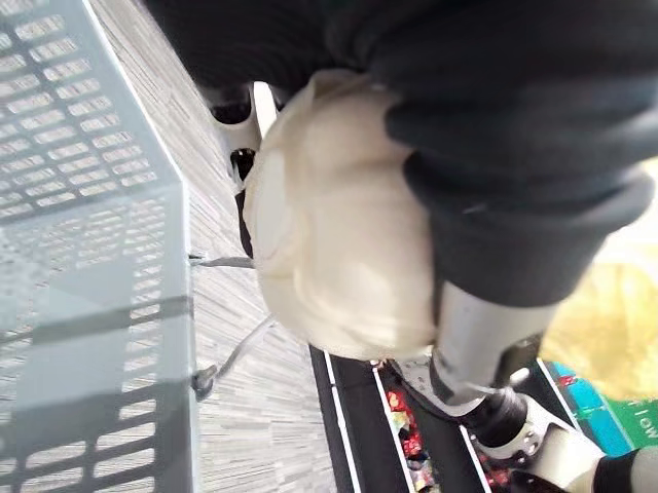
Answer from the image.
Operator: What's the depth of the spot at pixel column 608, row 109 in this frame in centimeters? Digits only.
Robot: 4.3
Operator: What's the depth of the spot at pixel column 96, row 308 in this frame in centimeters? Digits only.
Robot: 23.0
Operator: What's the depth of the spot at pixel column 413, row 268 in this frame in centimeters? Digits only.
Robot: 7.7
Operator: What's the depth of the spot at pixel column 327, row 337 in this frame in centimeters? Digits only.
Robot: 9.2
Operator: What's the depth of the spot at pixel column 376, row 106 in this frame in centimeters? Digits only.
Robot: 6.8
